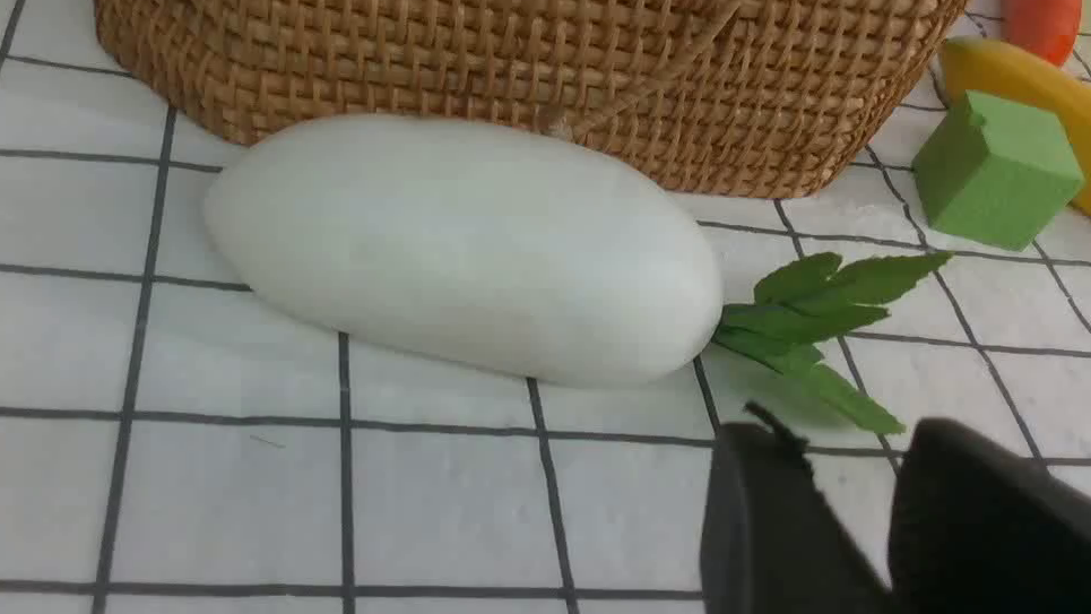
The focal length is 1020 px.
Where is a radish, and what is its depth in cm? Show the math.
Location: (462, 248)
Edges: (210, 187), (724, 296)
Size in pixels = √((724 − 210)² + (296 − 187)²) = 525 px
True size ≈ 12.6 cm
Distance = focal length × true size ÷ size in pixels = 1020 × 12.6 ÷ 525 = 24.5 cm
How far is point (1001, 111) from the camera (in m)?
0.334
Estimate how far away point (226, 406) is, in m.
0.227
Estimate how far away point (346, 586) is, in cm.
20.5
